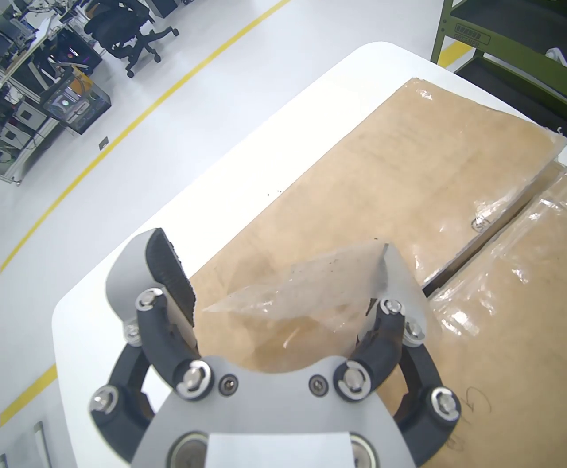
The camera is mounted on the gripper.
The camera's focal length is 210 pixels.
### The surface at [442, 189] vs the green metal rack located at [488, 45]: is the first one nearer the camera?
Yep

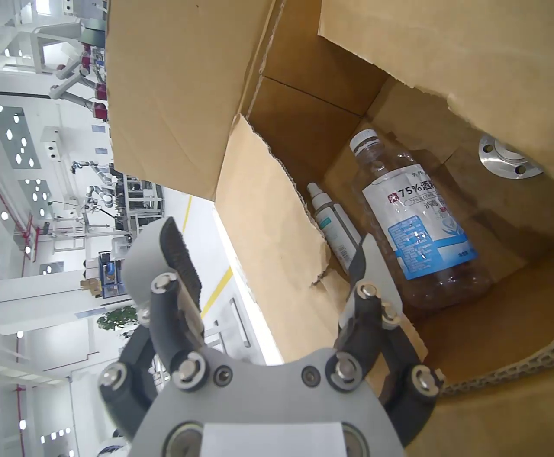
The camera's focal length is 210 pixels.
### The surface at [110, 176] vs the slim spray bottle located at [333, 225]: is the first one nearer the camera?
Nope

